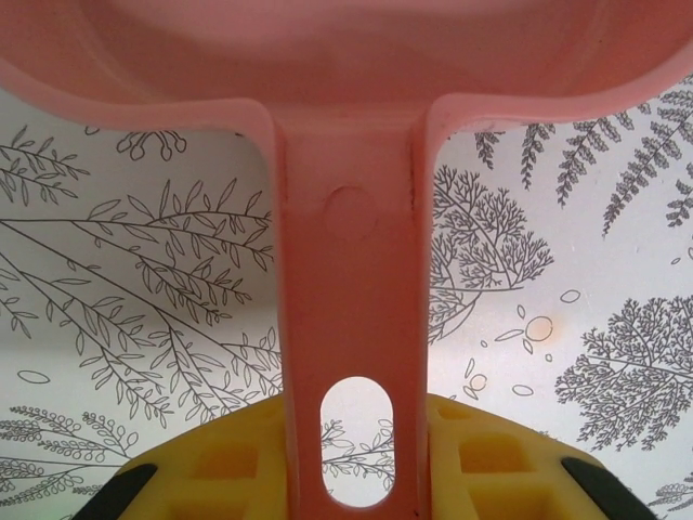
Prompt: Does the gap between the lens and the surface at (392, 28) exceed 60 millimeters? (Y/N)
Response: Y

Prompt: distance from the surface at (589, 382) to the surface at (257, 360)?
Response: 111 millimeters

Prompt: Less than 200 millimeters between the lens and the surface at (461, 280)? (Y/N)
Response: Y

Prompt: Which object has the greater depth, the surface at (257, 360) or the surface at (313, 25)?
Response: The surface at (257, 360)

